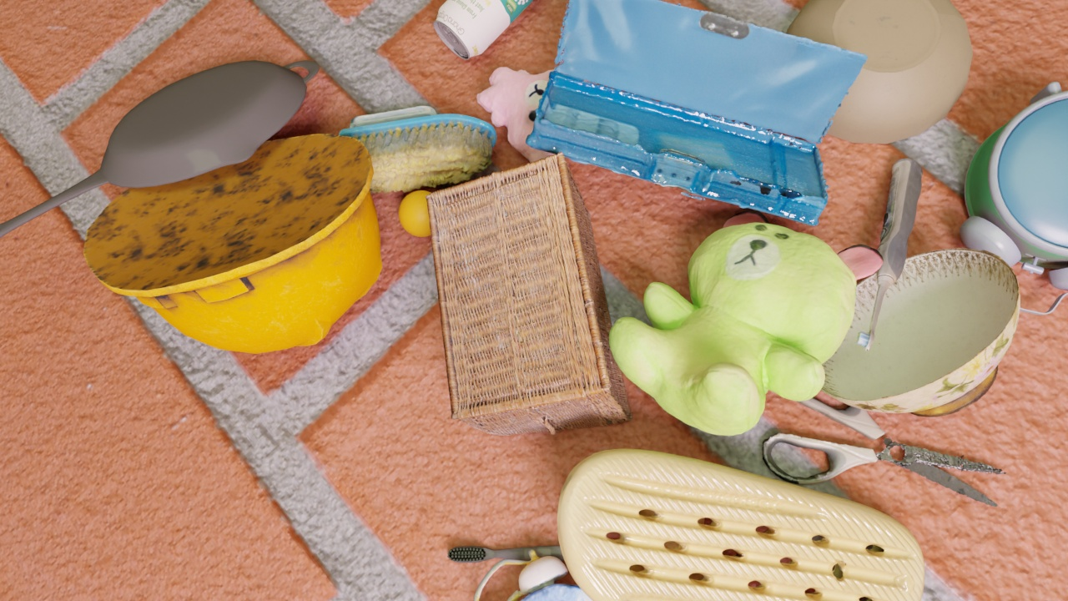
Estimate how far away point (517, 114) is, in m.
0.641
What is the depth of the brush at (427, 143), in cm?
68.0
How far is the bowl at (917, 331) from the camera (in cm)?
53.8
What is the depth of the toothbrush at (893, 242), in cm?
56.9
